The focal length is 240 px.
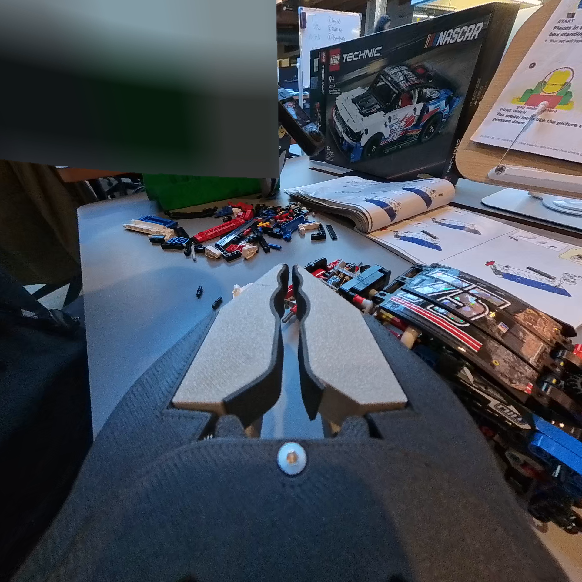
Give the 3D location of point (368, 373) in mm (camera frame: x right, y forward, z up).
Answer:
(23, 73, -24)

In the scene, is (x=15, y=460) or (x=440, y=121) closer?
(x=15, y=460)

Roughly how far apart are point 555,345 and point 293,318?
18.9 cm

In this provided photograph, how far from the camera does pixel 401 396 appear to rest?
2.61 inches

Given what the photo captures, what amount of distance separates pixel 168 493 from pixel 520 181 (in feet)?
1.608

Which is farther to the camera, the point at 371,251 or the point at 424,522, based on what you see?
the point at 371,251

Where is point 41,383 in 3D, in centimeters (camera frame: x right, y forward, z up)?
(-22.0, 21.5, -8.1)

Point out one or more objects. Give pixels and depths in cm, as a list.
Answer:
- half-built car [456,318]: 14.8 cm

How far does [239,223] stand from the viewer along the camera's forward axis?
42.6 cm

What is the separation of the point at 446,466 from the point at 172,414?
64mm

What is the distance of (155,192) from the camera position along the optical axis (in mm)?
483

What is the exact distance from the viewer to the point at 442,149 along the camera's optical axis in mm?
472

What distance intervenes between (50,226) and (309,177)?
973 millimetres

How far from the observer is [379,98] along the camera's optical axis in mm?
543

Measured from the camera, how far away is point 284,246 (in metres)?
0.371

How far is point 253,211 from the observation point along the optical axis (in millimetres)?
475

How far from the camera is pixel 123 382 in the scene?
0.208 m

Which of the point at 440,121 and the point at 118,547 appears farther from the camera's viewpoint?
the point at 440,121
